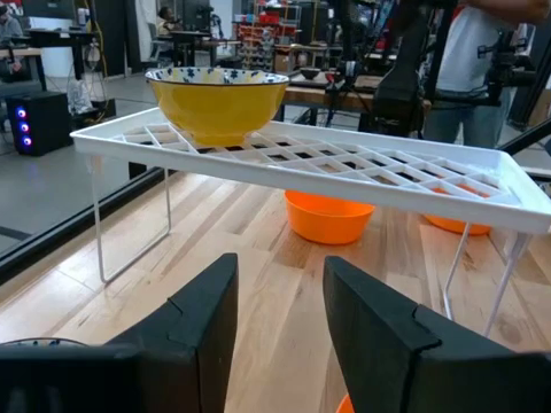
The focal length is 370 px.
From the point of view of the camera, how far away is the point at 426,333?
6.5 cm

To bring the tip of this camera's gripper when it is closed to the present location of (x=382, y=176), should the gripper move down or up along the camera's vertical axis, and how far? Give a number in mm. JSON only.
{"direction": "up", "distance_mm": 42}

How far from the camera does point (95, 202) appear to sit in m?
0.34

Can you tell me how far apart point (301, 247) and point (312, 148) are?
0.16 m

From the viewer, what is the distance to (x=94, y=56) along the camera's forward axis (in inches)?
140.74

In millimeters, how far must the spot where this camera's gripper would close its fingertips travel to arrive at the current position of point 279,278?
298

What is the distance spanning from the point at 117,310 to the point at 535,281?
45.0cm

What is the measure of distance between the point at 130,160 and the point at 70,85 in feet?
12.80

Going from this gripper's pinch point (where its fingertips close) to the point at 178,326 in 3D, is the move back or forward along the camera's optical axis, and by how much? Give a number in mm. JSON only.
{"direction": "back", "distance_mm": 47}

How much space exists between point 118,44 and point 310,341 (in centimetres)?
432.4

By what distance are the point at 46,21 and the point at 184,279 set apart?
13.454ft

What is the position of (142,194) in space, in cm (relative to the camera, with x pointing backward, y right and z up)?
(-56.3, -20.5, 1.9)

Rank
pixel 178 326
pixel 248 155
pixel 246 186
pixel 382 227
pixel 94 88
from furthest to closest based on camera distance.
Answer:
pixel 94 88
pixel 246 186
pixel 382 227
pixel 248 155
pixel 178 326

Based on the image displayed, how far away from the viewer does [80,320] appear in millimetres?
319

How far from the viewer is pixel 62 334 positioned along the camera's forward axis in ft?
1.00

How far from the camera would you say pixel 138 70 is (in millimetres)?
4047

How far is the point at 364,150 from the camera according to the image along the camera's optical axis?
1.141 ft

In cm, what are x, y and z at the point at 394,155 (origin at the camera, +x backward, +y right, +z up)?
(-34.3, 10.7, 4.6)

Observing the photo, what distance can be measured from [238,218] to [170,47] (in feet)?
12.85

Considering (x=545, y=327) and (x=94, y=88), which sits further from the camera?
(x=94, y=88)

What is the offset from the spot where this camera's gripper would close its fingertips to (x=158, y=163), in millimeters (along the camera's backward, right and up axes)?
(-174, -94, 53)

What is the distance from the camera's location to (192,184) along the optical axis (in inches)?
24.20

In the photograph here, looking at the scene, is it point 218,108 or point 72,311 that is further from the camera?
point 72,311

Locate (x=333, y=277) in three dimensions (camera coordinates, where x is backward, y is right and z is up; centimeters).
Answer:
(-9.6, 1.5, -1.8)

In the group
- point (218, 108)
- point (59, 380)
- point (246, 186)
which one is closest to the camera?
point (59, 380)

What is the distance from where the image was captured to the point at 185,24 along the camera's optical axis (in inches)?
143.90

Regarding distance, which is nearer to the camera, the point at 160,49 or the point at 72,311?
the point at 72,311
